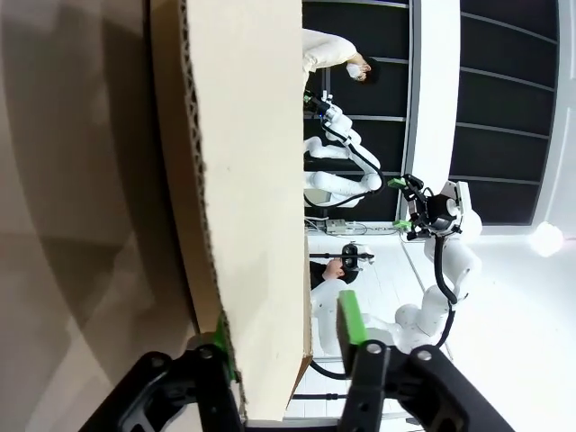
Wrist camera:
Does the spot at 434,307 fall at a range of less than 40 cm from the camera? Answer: no
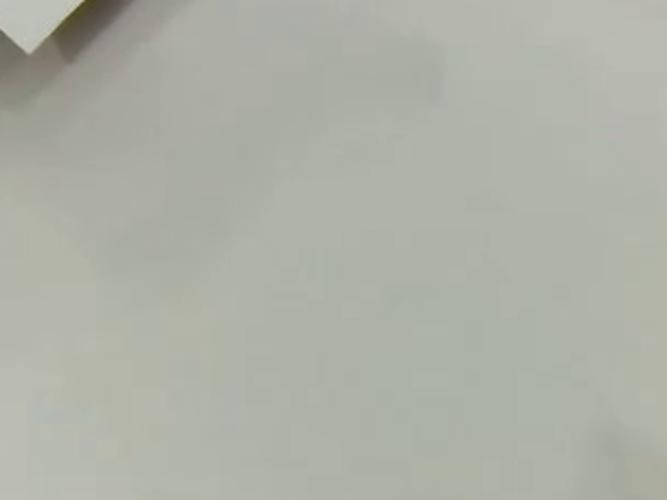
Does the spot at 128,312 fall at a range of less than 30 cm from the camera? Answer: no
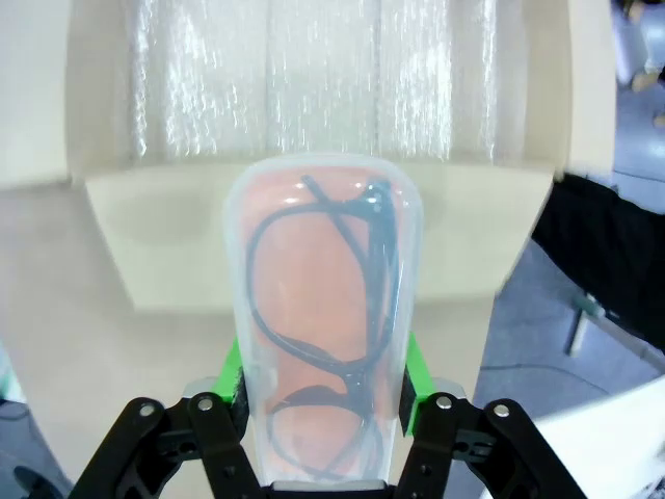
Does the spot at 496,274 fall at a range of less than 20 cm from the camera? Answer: no
